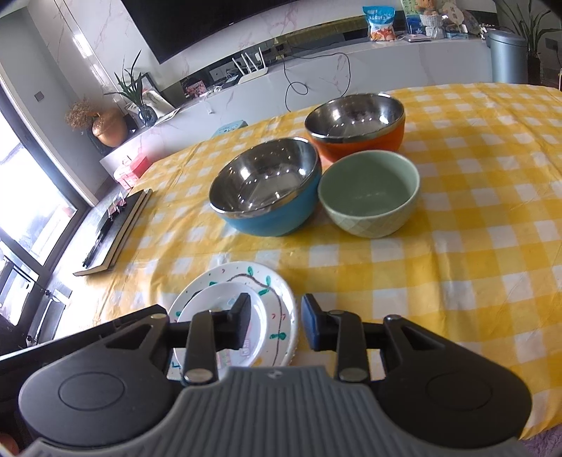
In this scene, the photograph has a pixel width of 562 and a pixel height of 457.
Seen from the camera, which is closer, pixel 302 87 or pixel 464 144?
pixel 464 144

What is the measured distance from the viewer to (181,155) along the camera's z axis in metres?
0.609

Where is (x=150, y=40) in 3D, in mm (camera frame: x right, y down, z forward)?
(-844, -1308, 1241)

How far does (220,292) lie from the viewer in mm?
248

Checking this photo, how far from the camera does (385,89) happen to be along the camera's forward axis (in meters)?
1.217

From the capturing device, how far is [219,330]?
0.087 metres

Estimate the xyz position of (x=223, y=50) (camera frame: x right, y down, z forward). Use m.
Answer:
(-0.350, -1.224, 1.386)

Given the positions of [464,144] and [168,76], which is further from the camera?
[168,76]

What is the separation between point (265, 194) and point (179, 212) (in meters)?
0.195

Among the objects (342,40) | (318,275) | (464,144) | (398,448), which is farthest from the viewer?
(342,40)

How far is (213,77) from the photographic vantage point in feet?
5.123

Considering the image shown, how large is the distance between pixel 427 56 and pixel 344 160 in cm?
139.2

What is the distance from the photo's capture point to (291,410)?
0.045 metres

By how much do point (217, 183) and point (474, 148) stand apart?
13.09 inches

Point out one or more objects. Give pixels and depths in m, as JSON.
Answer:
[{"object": "small plate", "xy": [211, 302], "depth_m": 0.246}, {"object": "notebook", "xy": [112, 229], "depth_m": 0.450}]

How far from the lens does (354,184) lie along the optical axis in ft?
0.846

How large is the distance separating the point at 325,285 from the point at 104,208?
2257 millimetres

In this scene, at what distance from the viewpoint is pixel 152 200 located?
1.643 ft
